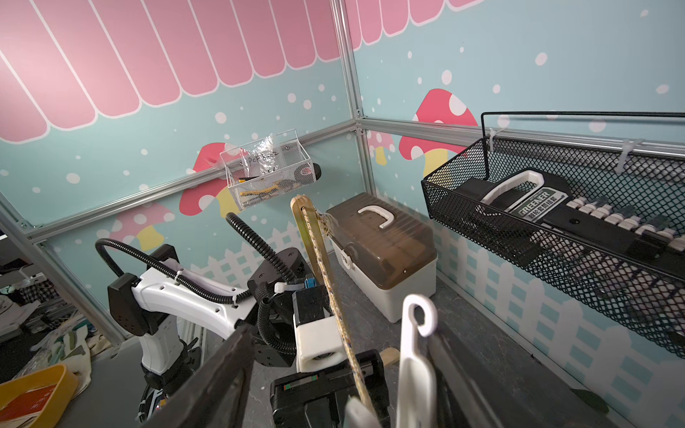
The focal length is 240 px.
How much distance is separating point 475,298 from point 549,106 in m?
0.483

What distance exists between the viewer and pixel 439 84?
54.7cm

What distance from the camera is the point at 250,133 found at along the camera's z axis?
77.3 cm

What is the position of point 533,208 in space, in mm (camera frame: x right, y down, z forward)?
(252, -8, 322)

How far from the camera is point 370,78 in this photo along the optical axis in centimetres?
76.2

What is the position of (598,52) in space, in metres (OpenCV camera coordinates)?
(0.328, -0.193, 0.310)

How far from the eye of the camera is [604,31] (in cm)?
30.0

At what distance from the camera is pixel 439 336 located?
0.083 m

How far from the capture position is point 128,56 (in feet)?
1.952

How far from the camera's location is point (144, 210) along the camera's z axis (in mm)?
723

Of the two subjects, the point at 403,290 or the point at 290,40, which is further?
the point at 290,40

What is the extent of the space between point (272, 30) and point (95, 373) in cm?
111.0

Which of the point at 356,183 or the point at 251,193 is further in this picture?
the point at 356,183

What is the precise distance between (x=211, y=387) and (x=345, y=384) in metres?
0.166

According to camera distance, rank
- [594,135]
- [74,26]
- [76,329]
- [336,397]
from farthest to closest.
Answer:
[76,329] > [74,26] > [594,135] > [336,397]

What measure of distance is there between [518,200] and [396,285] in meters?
0.326

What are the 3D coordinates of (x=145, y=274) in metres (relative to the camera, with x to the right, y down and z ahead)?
(-0.300, 0.086, 0.361)

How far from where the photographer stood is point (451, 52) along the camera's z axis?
0.492 m

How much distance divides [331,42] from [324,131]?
0.262m

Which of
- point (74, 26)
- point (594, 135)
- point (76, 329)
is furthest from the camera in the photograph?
point (76, 329)

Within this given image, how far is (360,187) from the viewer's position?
101.3cm

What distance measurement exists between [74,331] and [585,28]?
4.839 ft

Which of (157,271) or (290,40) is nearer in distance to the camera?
(157,271)
